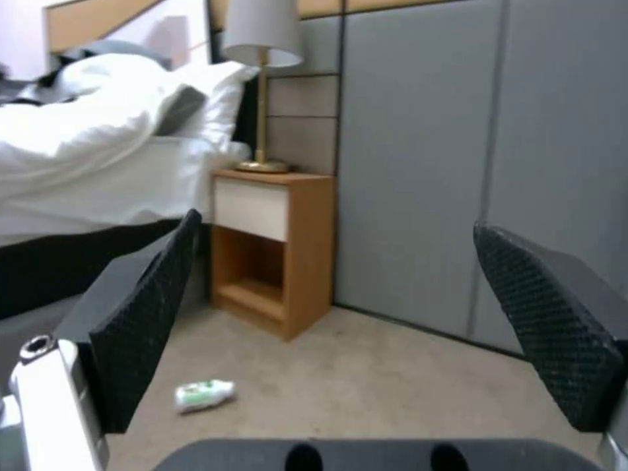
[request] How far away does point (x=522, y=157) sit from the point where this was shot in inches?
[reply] 40.2 inches
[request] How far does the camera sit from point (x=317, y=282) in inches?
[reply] 48.9 inches
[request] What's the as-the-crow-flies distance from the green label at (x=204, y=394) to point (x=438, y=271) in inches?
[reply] 33.4 inches
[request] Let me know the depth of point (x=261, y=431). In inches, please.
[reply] 29.4 inches
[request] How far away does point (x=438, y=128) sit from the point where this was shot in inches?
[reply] 44.4 inches
